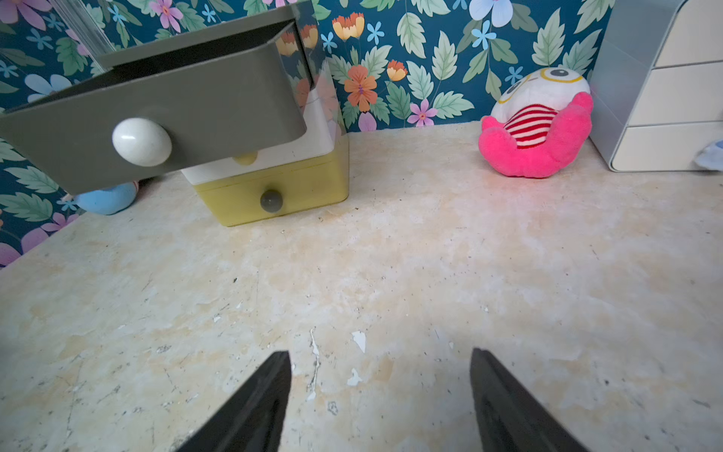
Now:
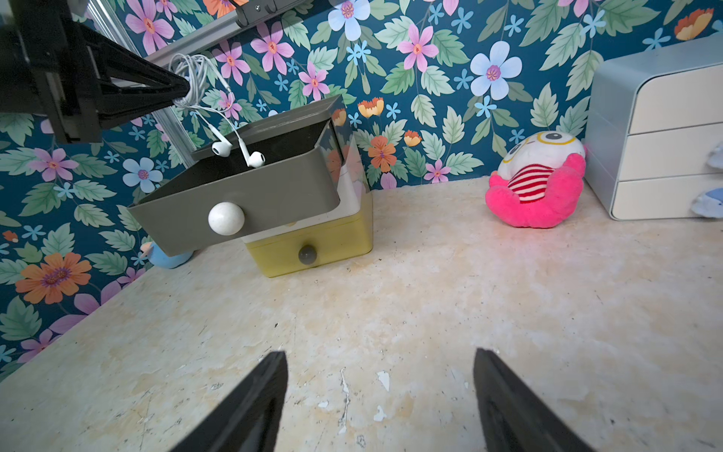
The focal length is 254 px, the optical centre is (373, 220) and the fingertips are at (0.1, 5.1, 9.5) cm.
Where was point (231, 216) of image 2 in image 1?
[147, 138]
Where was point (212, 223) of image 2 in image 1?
[119, 146]
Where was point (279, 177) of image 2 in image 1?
[218, 84]
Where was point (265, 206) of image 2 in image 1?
[200, 128]
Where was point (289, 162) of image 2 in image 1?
[231, 61]
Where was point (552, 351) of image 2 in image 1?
[544, 308]
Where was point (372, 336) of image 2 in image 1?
[346, 292]
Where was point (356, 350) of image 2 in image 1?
[328, 308]
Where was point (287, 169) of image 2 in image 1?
[228, 72]
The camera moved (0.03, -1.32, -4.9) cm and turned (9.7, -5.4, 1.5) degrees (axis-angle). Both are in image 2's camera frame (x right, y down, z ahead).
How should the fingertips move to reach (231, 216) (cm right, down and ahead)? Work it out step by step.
Same point in image 1: (147, 138)
Lens distortion: small
Without the rotation = (147, 138) rotated by (-9.7, 5.4, -1.5) degrees = (192, 193)
Parallax in x = 192 − 231 = -39 px
Pixels from centre = 192 − 373 = -181 px
Depth = (focal length × move right − pixels from centre × move ahead) ÷ parallax = (254 × 0.03 − (-181) × (-4.9)) ÷ (-39) = (7.62 − 886.9) ÷ (-39) = -879.28 ÷ (-39) = 22.5 cm
Right of the camera = (x − centre x) × depth ÷ focal length = (231 − 373) × 22.5 ÷ 254 = -12.6 cm
Down from the camera = (y − centre y) × depth ÷ focal length = (216 − 220) × 22.5 ÷ 254 = -0.4 cm
Offset = (right, down, depth) − fingertips = (-12.6, -0.4, 22.5) − (0.1, 5.1, 9.5) = (-12.7, -5.5, 13.0) cm
Between the fingers? no
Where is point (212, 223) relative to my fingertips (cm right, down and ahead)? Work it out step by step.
Same point in image 1: (119, 146)
Lens distortion: small
Without the rotation = (119, 146) rotated by (-9.7, 5.4, -1.5) degrees = (168, 201)
Parallax in x = 168 − 212 = -44 px
Pixels from centre = 168 − 373 = -205 px
Depth = (focal length × move right − pixels from centre × move ahead) ÷ parallax = (254 × 0.03 − (-205) × (-4.9)) ÷ (-44) = (7.62 − 1004.5) ÷ (-44) = -996.88 ÷ (-44) = 22.7 cm
Right of the camera = (x − centre x) × depth ÷ focal length = (212 − 373) × 22.7 ÷ 254 = -14.4 cm
Down from the camera = (y − centre y) × depth ÷ focal length = (223 − 220) × 22.7 ÷ 254 = 0.3 cm
Offset = (right, down, depth) − fingertips = (-14.4, 0.3, 22.7) − (0.1, 5.1, 9.5) = (-14.5, -4.8, 13.2) cm
Between the fingers? no
